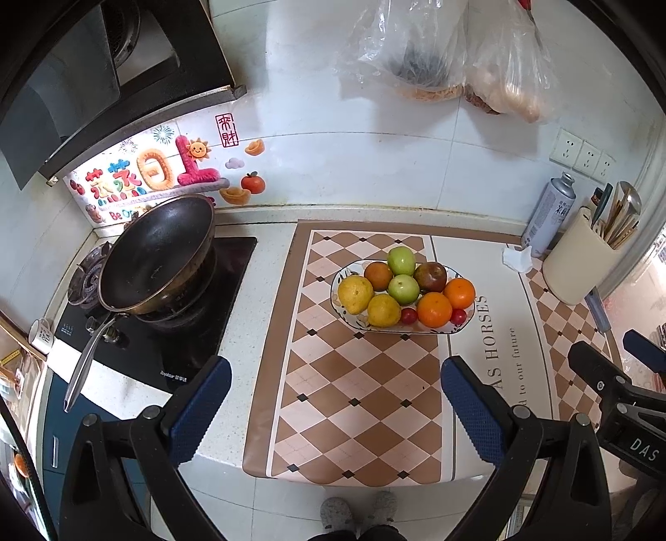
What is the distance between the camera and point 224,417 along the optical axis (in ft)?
1.168

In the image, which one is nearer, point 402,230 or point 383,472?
point 383,472

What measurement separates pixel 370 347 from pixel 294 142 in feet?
1.404

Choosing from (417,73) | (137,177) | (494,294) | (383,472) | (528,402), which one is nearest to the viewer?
(417,73)

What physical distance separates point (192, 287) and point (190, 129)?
355mm

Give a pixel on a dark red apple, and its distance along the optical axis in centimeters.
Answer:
(431, 276), 43.6 centimeters

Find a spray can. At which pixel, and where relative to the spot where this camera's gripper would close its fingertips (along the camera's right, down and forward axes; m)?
(549, 214), offset (0.509, -0.197, 0.299)

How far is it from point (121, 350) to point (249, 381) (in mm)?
349

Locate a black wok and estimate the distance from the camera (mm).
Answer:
(158, 254), 496 mm

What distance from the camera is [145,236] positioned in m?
0.484

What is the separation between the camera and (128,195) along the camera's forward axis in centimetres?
56.4

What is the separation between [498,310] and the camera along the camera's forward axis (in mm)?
450

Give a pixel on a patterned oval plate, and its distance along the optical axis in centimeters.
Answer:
[460,328], 40.6 centimeters

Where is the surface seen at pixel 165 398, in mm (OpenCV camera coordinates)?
(-320, 220, 367)

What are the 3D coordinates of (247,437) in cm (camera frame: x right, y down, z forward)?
(-14.0, 24.7, 33.7)

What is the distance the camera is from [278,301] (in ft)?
1.610

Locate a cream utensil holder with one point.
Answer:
[580, 258]

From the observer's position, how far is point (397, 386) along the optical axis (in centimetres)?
38.1

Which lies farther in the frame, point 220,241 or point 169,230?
point 220,241

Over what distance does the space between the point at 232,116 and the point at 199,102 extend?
0.115 m

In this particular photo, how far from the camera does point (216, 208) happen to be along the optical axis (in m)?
0.621

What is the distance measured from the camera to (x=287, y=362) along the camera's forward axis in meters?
0.416
